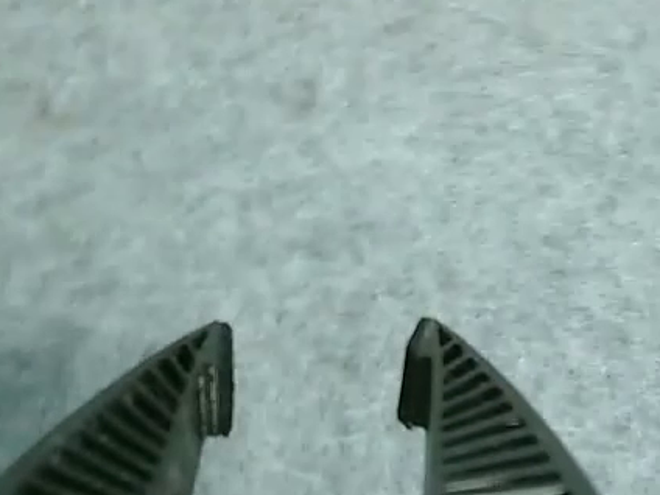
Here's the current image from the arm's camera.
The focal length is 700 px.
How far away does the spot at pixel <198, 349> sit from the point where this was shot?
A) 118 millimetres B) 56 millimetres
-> A
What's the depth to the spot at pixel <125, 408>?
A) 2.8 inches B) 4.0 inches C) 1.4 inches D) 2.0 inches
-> B
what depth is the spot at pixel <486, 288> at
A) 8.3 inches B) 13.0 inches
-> A
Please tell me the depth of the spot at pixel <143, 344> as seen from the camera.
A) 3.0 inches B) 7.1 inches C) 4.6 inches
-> B
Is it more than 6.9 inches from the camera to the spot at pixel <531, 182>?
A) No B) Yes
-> B
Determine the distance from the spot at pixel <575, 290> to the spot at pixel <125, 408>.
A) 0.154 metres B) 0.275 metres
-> A
